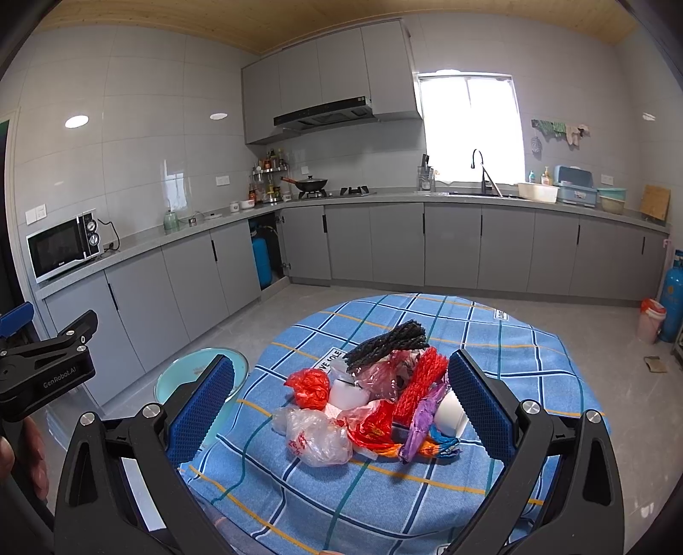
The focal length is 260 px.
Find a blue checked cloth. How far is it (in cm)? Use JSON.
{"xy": [383, 505], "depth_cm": 20.9}
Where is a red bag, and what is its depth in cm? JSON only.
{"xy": [309, 384], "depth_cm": 37.3}
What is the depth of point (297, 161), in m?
2.71
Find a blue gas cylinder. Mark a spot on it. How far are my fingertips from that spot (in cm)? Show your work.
Where the fingertips would meet: at (340, 353), depth ≈ 12.9 cm
Blue gas cylinder: at (259, 245), depth ≈ 226.0 cm
Forward = object depth - fingertip depth = 226.0 - 12.9 = 213.1 cm
Right of the fingertips ≈ -69.7 cm
Down from the fingertips ≈ -34.4 cm
Straight-line distance = √(forward² + right² + down²) = √(213.1² + (-69.7)² + (-34.4)²) = 226.8 cm
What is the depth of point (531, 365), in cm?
36.6
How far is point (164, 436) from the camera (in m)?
0.06
